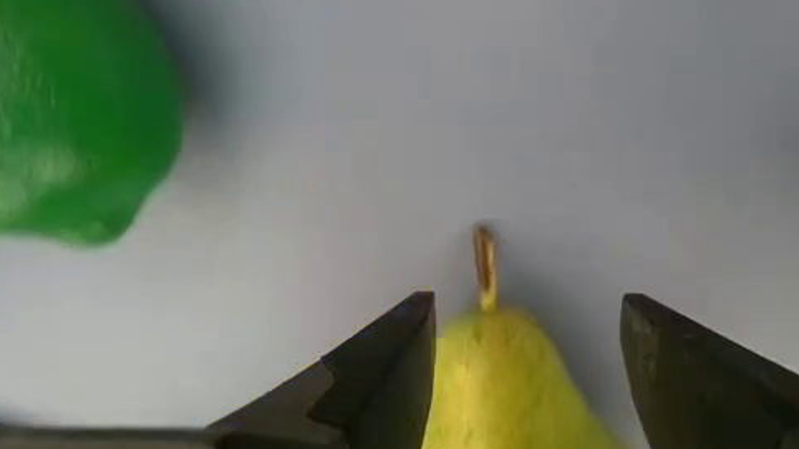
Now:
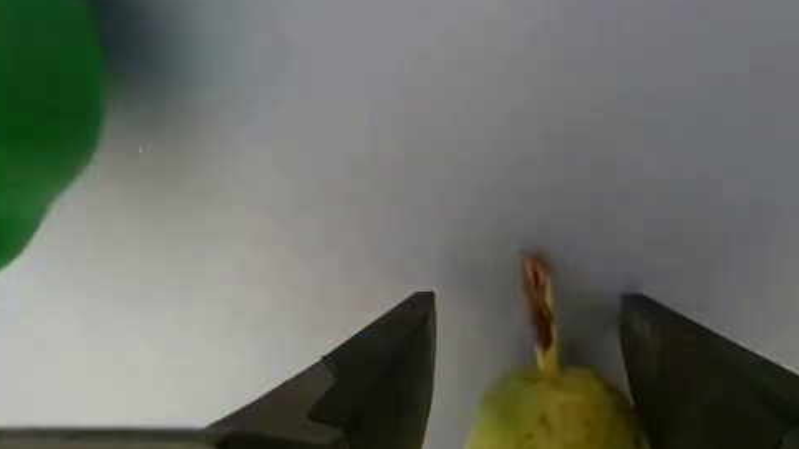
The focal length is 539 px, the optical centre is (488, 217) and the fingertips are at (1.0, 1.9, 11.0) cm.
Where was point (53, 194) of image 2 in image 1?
[147, 191]
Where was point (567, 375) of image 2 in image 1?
[504, 310]
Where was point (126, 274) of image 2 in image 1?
[171, 255]
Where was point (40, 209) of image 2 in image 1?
[136, 204]
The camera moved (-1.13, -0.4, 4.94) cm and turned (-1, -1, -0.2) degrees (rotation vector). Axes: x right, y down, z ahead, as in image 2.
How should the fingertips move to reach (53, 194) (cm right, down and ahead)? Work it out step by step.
Same point in image 1: (147, 191)
Lens distortion: small
Corrected for the turn = (147, 191) rotated by (1, 1, 0.2) degrees = (160, 181)
Parallax in x = 160 − 53 = 107 px
Pixels from centre = 160 − 488 = -328 px
Depth = (focal length × move right − pixels from centre × move ahead) / parallax = (539 × (-1.13) − (-328) × 4.94) / 107 = (-609.07 − (-1620.32)) / 107 = 1011.25 / 107 = 9.5 cm
Right of the camera = (x − centre x) × depth / focal length = (53 − 488) × 9.5 / 539 = -7.7 cm
Down from the camera = (y − centre y) × depth / focal length = (194 − 217) × 9.5 / 539 = -0.4 cm
Offset = (right, down, depth) − fingertips = (-7.7, -0.4, 9.5) − (1.0, 1.9, 11.0) = (-8.7, -2.3, -1.5) cm
Is that point where the fingertips would close? no
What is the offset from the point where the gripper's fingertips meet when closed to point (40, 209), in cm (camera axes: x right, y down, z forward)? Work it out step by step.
Same point in image 1: (136, 204)
Lens distortion: small
Corrected for the turn = (136, 204) rotated by (1, 1, 0.2) degrees = (149, 194)
Parallax in x = 149 − 40 = 109 px
Pixels from centre = 149 − 488 = -339 px
Depth = (focal length × move right − pixels from centre × move ahead) / parallax = (539 × (-1.13) − (-339) × 4.94) / 109 = (-609.07 − (-1674.66)) / 109 = 1065.59 / 109 = 9.8 cm
Right of the camera = (x − centre x) × depth / focal length = (40 − 488) × 9.8 / 539 = -8.1 cm
Down from the camera = (y − centre y) × depth / focal length = (209 − 217) × 9.8 / 539 = -0.1 cm
Offset = (right, down, depth) − fingertips = (-8.1, -0.1, 9.8) − (1.0, 1.9, 11.0) = (-9.1, -2.0, -1.2) cm
Is that point where the fingertips would close? no
